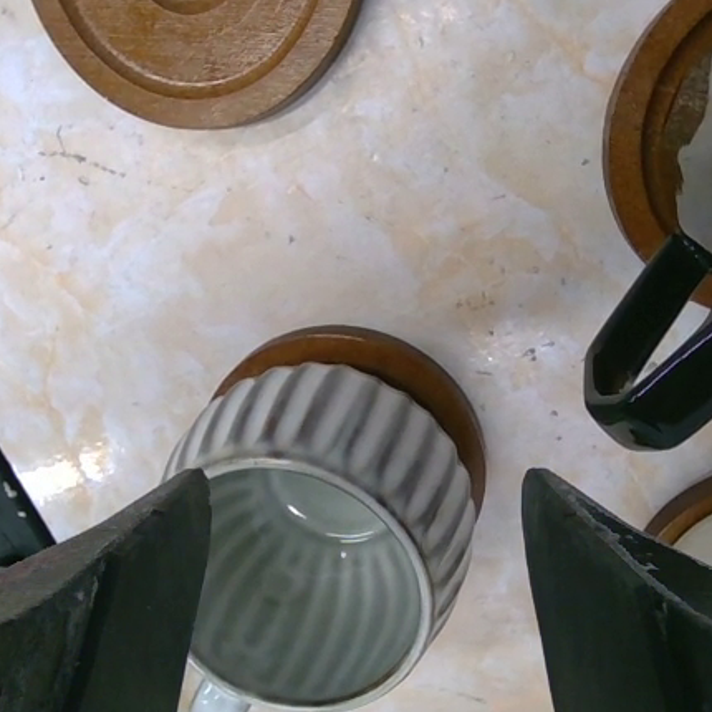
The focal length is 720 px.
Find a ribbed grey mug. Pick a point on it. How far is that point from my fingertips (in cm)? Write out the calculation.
Where the fingertips would meet: at (365, 485), depth ≈ 14.9 cm
Ribbed grey mug: at (328, 459), depth ≈ 18.7 cm
Forward = object depth - fingertip depth = 18.7 - 14.9 = 3.8 cm
Right of the fingertips ≈ -1.1 cm
Down from the fingertips ≈ -0.1 cm
Straight-line distance = √(forward² + right² + down²) = √(3.8² + (-1.1)² + (-0.1)²) = 4.0 cm
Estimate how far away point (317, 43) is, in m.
0.21
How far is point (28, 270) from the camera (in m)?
0.27
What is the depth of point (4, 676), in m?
0.07
